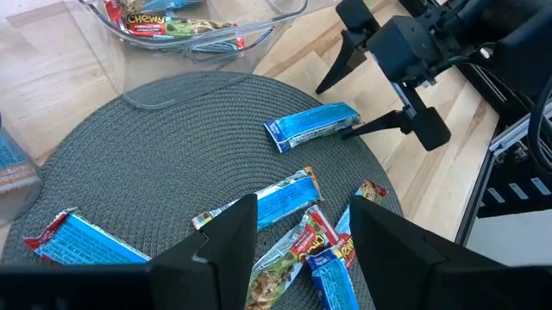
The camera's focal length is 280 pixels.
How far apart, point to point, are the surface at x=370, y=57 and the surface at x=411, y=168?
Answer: About 18.1cm.
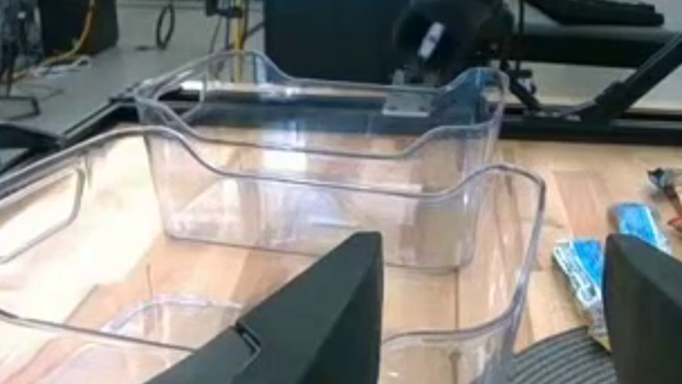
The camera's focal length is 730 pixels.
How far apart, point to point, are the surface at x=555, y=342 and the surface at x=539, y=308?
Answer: About 2.7cm.
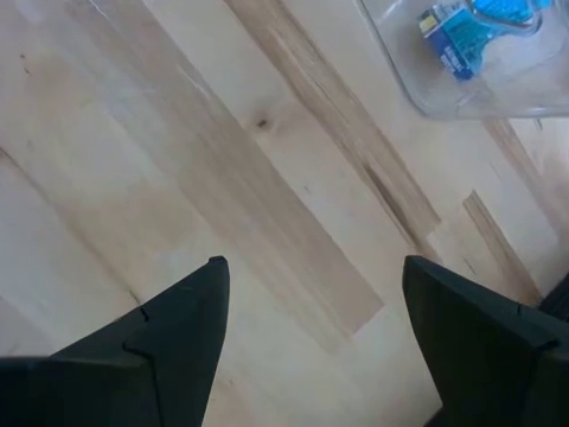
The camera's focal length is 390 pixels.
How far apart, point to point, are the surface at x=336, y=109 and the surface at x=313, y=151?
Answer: About 2.5cm.
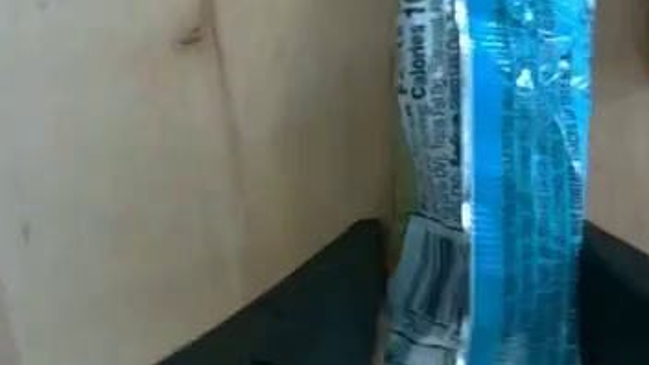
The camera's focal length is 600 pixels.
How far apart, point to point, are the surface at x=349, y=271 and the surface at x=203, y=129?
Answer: About 3.8cm.
